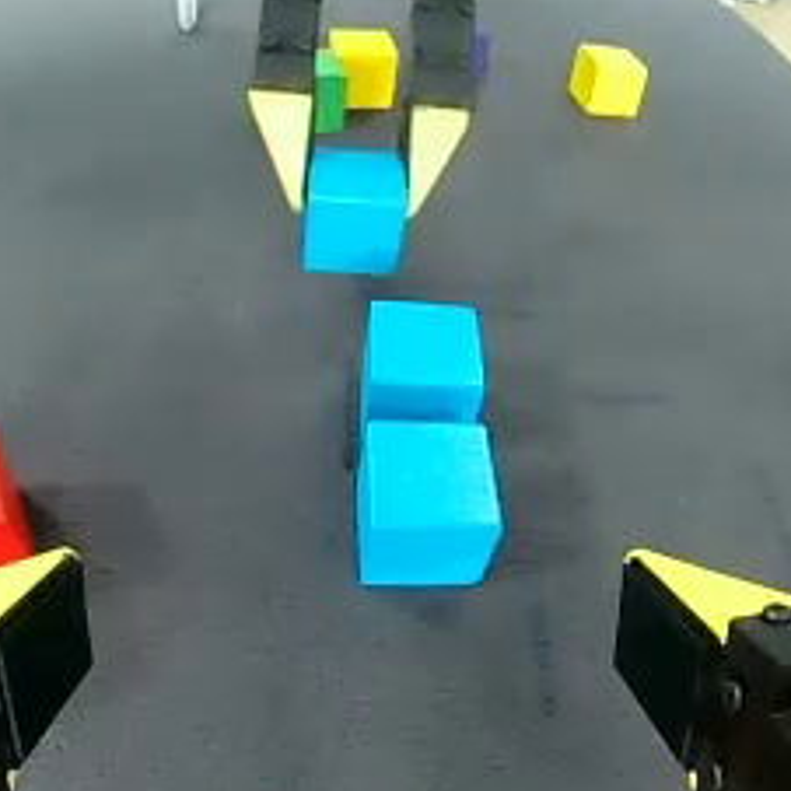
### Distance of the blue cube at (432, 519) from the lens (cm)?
15.7 cm

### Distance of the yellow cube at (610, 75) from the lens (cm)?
37.1 cm

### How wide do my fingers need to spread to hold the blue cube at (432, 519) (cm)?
3.1 cm

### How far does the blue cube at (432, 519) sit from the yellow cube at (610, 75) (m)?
0.295 m

